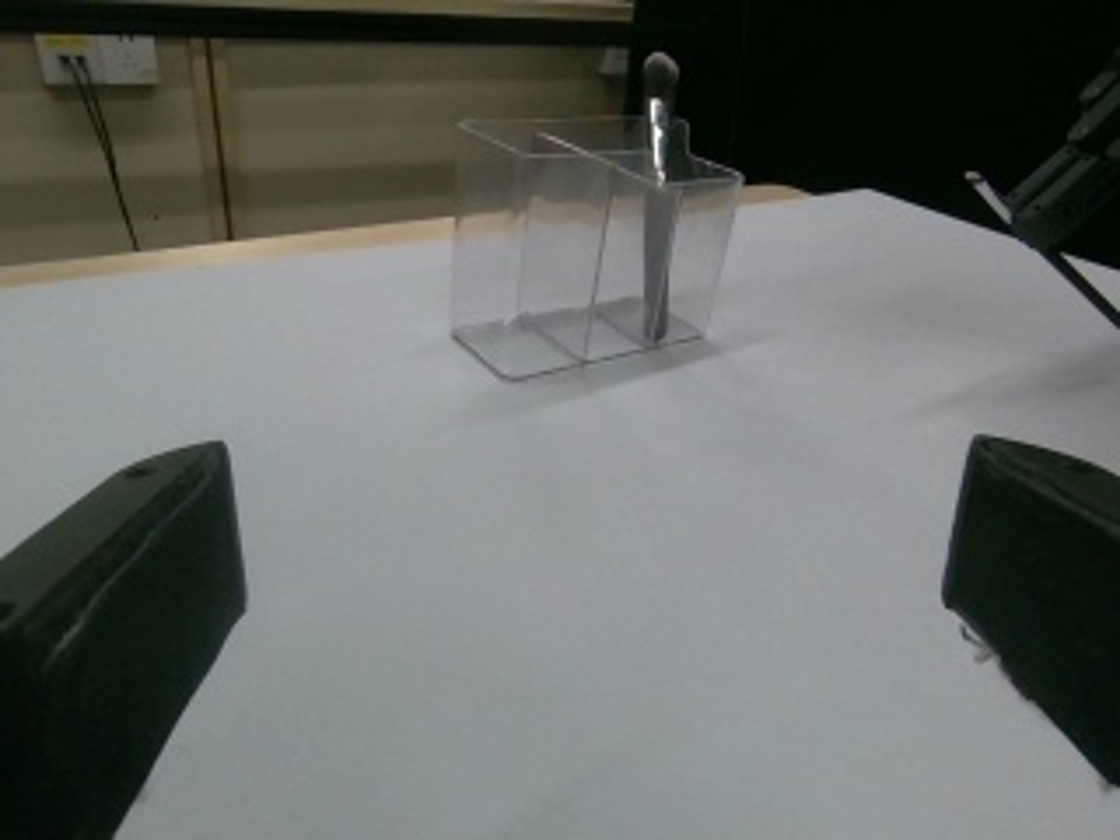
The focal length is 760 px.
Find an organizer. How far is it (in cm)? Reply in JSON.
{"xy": [589, 246], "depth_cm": 32.4}
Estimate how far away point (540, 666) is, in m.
0.209
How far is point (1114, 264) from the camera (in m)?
0.911
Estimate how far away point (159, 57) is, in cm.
128.1
